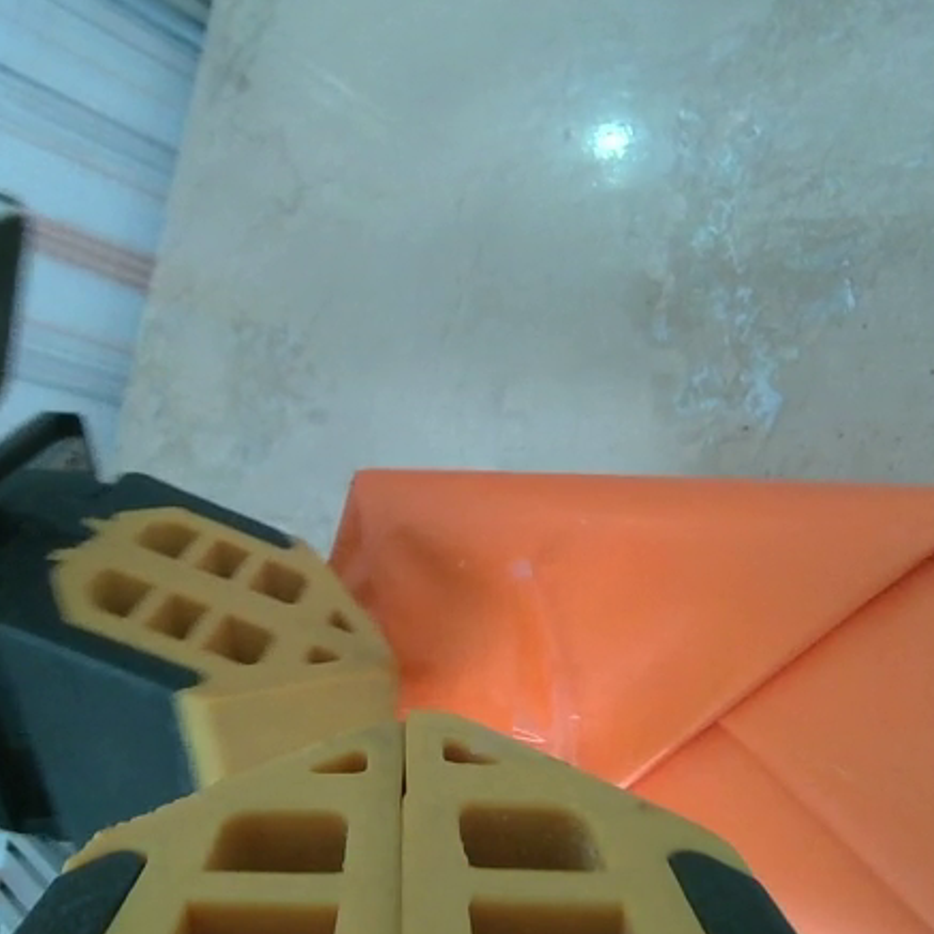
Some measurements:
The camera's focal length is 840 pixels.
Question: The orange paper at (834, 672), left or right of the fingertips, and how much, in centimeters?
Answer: Right by 6.1 centimetres

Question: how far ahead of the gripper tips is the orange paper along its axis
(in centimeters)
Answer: 2.6 centimetres

